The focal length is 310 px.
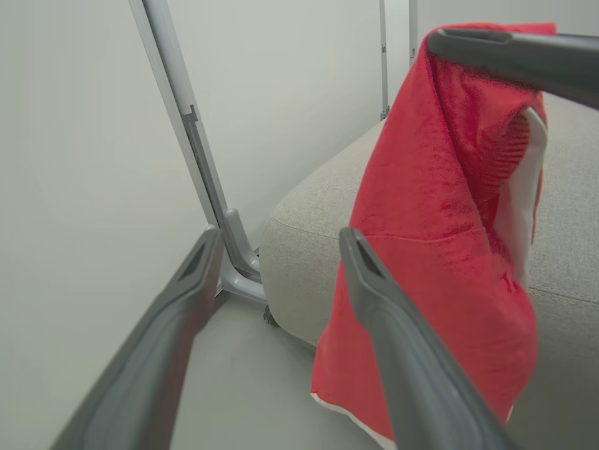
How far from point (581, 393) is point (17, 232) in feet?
2.268

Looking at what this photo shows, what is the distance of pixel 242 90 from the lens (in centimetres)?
72.7

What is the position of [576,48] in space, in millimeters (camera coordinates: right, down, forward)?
(94, -60, 99)

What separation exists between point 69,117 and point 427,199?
20.76 inches

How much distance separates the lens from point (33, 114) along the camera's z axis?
400 mm

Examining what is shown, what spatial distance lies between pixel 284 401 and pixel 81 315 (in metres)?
0.395

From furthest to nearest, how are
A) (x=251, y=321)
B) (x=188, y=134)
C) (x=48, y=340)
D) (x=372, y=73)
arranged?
1. (x=372, y=73)
2. (x=251, y=321)
3. (x=188, y=134)
4. (x=48, y=340)

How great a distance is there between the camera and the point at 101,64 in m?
0.462

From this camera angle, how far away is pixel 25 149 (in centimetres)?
40.0

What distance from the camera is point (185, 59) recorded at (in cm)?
58.7

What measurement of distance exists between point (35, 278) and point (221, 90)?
1.654 feet

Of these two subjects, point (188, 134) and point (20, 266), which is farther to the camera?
point (188, 134)

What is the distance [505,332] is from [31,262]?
570 millimetres

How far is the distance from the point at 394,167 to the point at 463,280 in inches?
2.47

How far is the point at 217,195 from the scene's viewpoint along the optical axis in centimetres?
71.9

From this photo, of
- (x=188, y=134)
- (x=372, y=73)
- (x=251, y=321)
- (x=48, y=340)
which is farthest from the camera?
(x=372, y=73)

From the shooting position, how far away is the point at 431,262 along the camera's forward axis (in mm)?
151

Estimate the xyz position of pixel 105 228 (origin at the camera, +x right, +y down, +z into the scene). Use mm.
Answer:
(-335, 6, 511)

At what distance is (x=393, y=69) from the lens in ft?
4.684

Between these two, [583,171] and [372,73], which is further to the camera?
[372,73]

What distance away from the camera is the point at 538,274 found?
29.8cm

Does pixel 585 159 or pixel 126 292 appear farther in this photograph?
pixel 126 292

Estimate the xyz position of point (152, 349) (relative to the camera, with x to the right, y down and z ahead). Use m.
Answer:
(-0.031, 0.026, 0.064)
